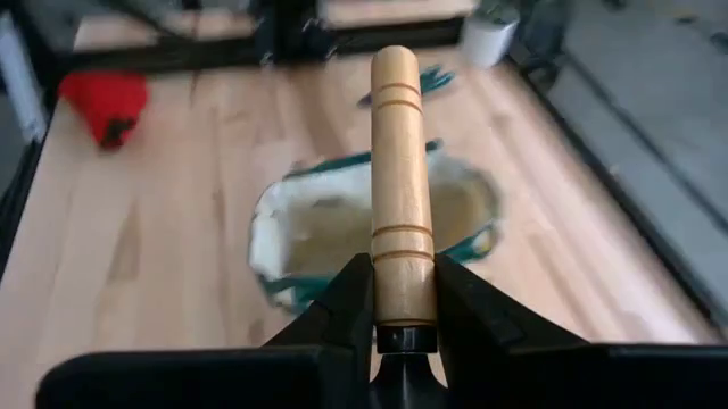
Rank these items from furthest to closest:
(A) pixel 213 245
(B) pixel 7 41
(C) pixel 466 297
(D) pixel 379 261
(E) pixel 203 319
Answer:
(B) pixel 7 41
(A) pixel 213 245
(E) pixel 203 319
(D) pixel 379 261
(C) pixel 466 297

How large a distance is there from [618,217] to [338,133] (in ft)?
1.30

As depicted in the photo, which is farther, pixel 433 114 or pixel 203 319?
pixel 433 114

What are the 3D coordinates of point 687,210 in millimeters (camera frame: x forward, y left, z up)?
(1590, -1378, -29)

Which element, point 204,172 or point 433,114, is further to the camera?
point 433,114

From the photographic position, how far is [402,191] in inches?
4.13

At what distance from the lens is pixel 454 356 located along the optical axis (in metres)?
0.08

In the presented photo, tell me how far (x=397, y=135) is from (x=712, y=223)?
205.4 cm

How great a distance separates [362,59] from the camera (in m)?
0.65

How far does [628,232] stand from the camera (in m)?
0.47

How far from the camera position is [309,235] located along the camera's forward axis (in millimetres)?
364

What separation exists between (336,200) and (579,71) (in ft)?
7.69

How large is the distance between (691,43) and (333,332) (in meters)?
3.30

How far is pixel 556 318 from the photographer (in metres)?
0.40

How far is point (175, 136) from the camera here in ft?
1.70

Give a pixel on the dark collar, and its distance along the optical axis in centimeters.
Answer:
(406, 339), 8.9 centimeters

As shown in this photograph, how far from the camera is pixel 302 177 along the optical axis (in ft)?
1.03

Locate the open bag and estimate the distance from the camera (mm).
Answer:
[328,227], 358 mm

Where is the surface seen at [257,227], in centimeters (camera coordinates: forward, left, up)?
(28.2, 8.7, -1.8)
